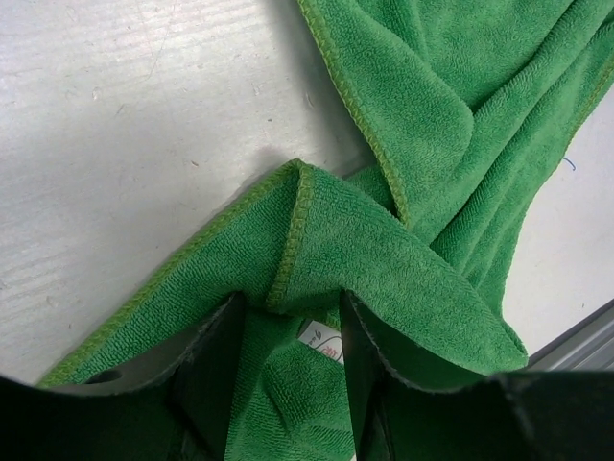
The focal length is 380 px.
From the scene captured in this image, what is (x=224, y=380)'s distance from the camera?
0.342 feet

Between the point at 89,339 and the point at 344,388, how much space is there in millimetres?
102

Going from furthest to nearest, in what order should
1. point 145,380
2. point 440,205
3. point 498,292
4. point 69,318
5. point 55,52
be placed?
point 498,292, point 440,205, point 69,318, point 55,52, point 145,380

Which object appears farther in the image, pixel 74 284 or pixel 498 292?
pixel 498 292

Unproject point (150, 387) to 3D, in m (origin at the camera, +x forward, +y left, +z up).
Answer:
(0.061, 0.027, -0.025)

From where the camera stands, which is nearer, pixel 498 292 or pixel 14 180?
pixel 14 180

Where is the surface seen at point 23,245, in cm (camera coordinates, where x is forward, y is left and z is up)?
(11.8, 9.3, -0.4)

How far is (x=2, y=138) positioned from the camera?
0.357ft

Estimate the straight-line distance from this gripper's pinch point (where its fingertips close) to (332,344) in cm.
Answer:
3.3

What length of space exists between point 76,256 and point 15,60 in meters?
0.06

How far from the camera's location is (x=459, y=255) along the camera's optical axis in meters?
0.17

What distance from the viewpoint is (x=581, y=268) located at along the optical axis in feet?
0.87

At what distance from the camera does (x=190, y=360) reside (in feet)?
0.27

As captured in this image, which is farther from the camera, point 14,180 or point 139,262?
point 139,262

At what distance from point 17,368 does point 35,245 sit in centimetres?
4.5

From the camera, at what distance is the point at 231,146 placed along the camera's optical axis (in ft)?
0.45

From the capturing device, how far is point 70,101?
4.45 inches

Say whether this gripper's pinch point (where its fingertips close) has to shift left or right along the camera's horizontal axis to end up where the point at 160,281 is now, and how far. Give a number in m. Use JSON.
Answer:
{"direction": "left", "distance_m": 0.047}

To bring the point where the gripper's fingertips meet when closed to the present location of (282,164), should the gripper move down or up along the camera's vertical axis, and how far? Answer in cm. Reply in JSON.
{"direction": "up", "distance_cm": 5.2}

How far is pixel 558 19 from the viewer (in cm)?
17.4

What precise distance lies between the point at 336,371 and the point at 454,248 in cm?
7.6

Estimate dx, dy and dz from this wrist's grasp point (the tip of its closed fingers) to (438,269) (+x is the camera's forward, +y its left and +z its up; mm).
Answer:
(5, -60, 10)

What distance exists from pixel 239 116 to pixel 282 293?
0.222 ft

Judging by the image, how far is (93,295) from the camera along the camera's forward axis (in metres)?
0.13

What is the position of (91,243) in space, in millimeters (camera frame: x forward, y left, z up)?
(126, 76, -3)

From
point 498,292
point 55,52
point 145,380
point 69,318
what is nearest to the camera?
point 145,380

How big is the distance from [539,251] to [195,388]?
23.3 centimetres
